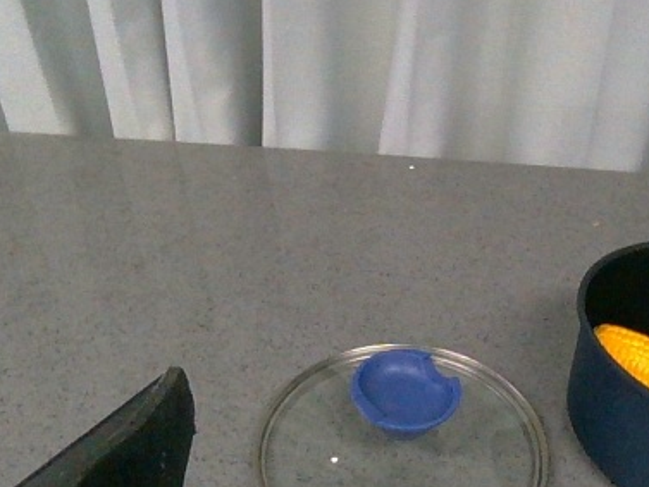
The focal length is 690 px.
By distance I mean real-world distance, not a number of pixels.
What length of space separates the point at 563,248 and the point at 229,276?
0.284 meters

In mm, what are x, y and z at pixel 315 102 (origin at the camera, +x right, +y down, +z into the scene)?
(-8, -149, 735)

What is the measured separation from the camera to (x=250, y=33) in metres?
0.729

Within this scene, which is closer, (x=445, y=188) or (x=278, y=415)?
(x=278, y=415)

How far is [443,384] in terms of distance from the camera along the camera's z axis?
364mm

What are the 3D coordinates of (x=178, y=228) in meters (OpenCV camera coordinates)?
(-0.132, -0.014, 0.643)

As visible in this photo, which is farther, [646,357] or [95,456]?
[646,357]

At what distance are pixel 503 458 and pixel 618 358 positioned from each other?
8.8 cm

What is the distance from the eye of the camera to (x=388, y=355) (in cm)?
38.2

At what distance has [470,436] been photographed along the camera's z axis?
40.3cm

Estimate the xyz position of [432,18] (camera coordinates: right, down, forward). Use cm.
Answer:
(10.5, -21.7, 65.7)

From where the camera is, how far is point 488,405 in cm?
42.2

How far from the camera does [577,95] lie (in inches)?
26.31

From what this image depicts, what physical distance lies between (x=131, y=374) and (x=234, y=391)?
0.243ft

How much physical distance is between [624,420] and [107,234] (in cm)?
46.6

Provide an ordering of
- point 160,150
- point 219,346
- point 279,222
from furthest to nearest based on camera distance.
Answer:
point 160,150 > point 279,222 > point 219,346

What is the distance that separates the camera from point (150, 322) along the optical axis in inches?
20.46

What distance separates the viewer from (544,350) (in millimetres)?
467

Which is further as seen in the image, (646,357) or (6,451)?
(6,451)

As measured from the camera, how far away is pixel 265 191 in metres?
0.700

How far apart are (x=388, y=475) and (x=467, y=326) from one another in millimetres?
149

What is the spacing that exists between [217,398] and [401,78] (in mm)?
390

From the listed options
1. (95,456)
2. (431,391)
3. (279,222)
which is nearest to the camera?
(95,456)
